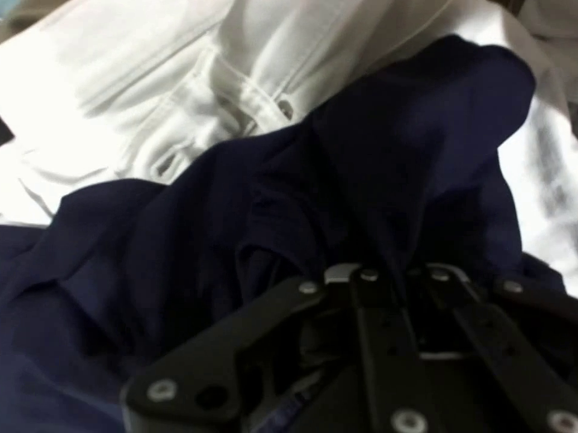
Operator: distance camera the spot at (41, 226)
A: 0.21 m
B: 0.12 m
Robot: A
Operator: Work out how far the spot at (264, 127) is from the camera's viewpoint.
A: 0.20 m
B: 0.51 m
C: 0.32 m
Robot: A
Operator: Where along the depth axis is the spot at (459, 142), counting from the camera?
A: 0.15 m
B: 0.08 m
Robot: A
